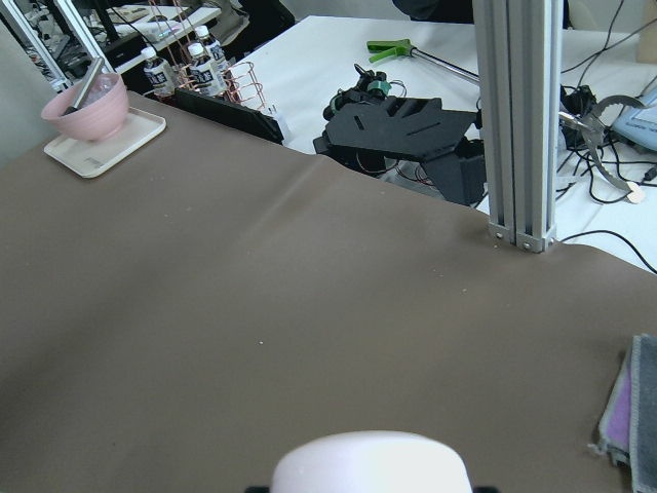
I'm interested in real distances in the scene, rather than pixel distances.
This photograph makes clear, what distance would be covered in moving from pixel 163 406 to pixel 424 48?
104.2 cm

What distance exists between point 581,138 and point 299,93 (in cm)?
71.1

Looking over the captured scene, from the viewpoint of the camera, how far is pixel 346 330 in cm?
53.3

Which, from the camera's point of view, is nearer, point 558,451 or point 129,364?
point 558,451

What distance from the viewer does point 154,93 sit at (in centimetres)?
123.3

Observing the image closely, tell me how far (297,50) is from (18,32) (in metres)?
1.026

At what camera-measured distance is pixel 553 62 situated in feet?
1.272

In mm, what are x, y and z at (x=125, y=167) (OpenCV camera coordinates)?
(-425, -161, 988)

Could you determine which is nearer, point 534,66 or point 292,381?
point 534,66

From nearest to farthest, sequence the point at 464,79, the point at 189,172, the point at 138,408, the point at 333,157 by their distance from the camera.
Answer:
the point at 138,408, the point at 333,157, the point at 189,172, the point at 464,79

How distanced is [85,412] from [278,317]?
0.826ft

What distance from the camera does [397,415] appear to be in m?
0.447

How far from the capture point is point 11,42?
1613mm

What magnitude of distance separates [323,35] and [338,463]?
4.999 feet

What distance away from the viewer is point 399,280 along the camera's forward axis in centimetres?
56.0

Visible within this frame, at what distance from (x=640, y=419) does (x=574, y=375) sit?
6.0 centimetres

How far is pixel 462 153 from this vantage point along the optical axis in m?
0.694

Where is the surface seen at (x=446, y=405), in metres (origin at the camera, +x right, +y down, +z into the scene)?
(0.108, 0.149, 0.440)

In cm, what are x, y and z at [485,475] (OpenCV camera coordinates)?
(12.8, 18.9, 39.0)

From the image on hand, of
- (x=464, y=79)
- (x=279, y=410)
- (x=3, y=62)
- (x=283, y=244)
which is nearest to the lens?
(x=279, y=410)

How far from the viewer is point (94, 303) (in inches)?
27.61

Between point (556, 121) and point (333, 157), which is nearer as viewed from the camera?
point (556, 121)

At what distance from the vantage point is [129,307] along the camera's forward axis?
26.41 inches
